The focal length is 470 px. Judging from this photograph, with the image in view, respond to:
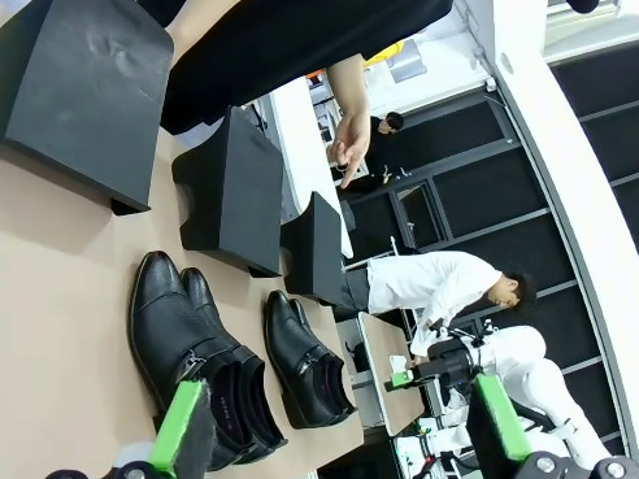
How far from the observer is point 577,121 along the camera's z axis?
3.73 meters

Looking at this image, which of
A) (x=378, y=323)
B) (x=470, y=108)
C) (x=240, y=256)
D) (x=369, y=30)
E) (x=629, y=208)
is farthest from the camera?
(x=470, y=108)

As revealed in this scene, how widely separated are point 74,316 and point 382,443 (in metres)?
1.76

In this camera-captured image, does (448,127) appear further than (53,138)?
Yes

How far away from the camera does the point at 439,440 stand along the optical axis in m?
2.00

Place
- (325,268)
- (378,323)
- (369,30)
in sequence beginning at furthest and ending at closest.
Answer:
(378,323), (325,268), (369,30)

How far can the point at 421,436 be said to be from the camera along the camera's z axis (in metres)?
2.05

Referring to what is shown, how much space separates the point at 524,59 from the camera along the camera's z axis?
155.21 inches

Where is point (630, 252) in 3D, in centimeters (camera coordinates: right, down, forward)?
(258.7, 8.5, 333.5)

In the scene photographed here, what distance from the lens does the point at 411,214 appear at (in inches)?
176.50

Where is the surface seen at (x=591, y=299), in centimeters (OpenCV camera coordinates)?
(232.0, 49.6, 354.0)

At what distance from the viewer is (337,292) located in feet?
3.84

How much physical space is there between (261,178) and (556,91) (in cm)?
400.6

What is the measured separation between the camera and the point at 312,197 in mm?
1097

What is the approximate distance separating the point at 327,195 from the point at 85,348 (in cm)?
143.7

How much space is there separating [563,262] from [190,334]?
13.256ft

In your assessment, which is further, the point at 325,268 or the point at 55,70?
the point at 325,268

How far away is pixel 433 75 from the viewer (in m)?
4.30

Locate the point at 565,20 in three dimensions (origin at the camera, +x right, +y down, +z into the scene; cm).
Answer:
(218.8, -201.5, 353.2)

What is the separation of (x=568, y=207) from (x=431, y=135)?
1513 millimetres

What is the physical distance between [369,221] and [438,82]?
1529 millimetres

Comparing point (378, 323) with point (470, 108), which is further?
point (470, 108)

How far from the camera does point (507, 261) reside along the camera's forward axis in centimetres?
406.0
